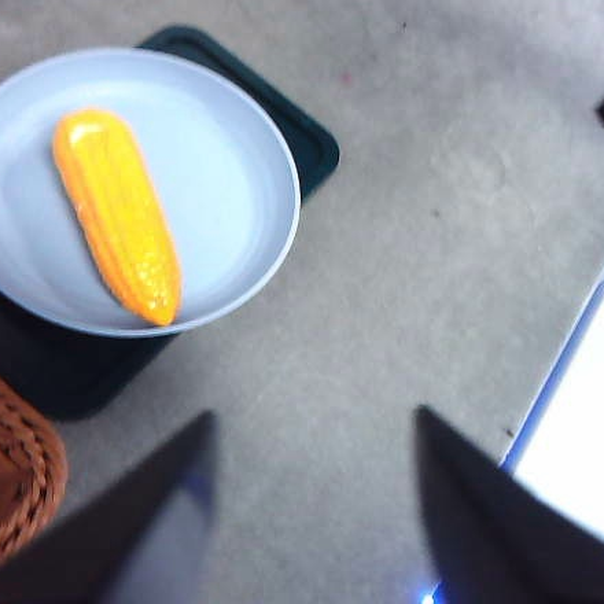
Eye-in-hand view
Distance, the corn seen at (x=117, y=234) to the plate seen at (x=7, y=239)? Answer in mm.
=> 66
How wide is the corn from the gripper's point of view? Answer in mm.
=> 47
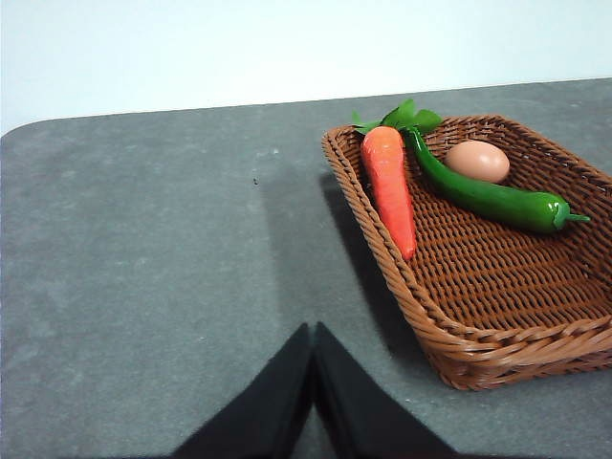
Distance, the glossy green pepper seen at (x=483, y=196) to the red-orange carrot seen at (x=390, y=186)? Answer in mm.
=> 83
How wide is the pinkish-tan egg from the gripper's point of view? Answer in mm.
=> 58
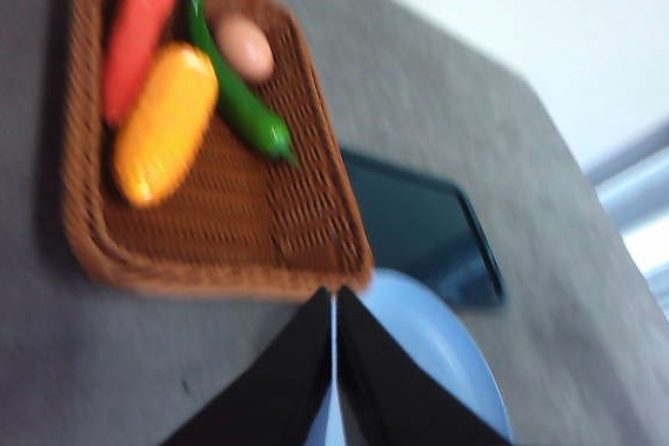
Distance, the green pepper seen at (x=239, y=100) to the pinkish egg-like ball seen at (x=246, y=47)? Answer in mm.
=> 58
